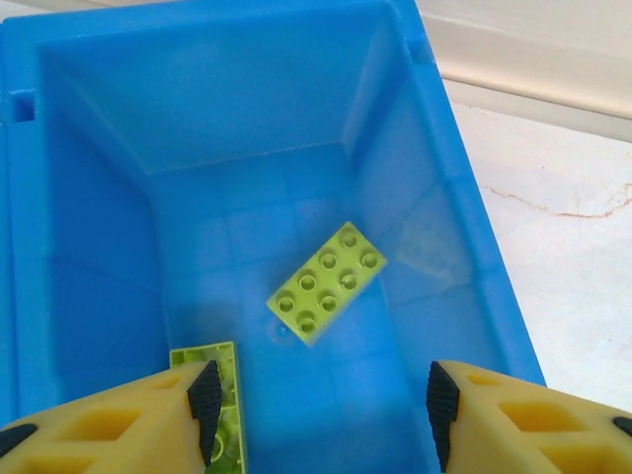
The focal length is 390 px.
Of the two objects the rectangular blue plastic bin at pixel (192,143) and the yellow-green lego at pixel (229,449), the farther one from the fingertips is the rectangular blue plastic bin.
The yellow-green lego at pixel (229,449) sits, compared with the small yellow-green plastic brick at pixel (332,278), to the left in the photo.
The rectangular blue plastic bin at pixel (192,143) is the target; the vertical direction the small yellow-green plastic brick at pixel (332,278) needs to travel in the image is up.
